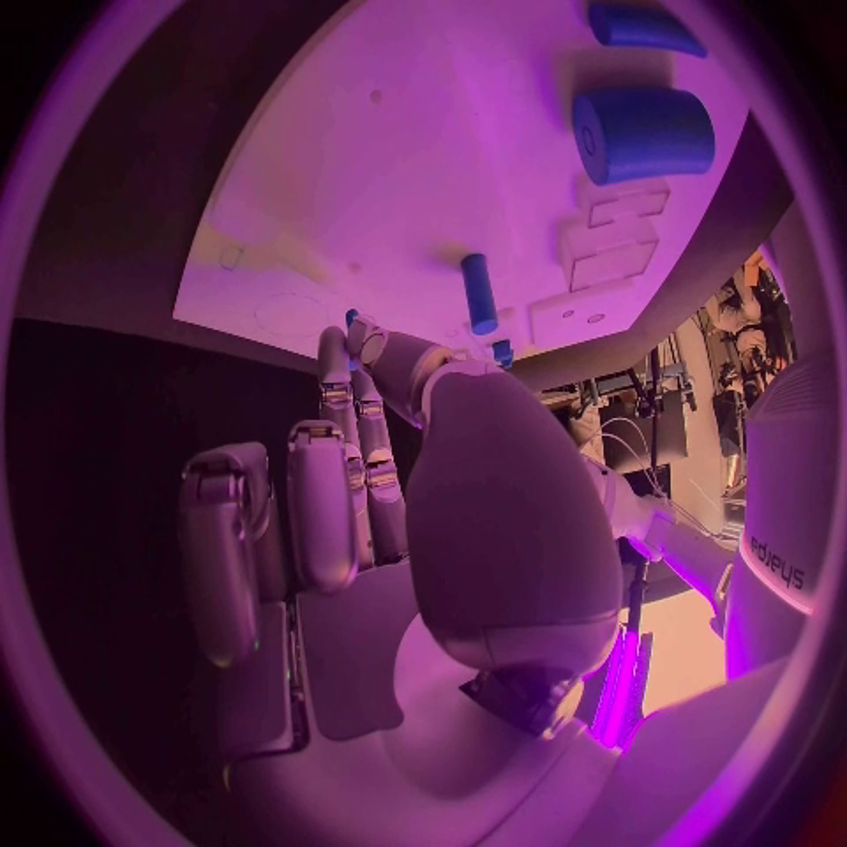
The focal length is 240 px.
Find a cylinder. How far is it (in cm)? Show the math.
Position in the image: (477, 286)
Edge pixels: (473, 254), (485, 332)
Size in pixels = √((485 − 473)² + (332 − 254)²) = 79 px
True size ≈ 4.3 cm
Depth = focal length × true size ÷ size in pixels = 240 × 4.3 ÷ 79 = 13.1 cm
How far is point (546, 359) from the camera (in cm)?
39.0
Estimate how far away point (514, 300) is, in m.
0.199
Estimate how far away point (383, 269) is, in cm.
14.4
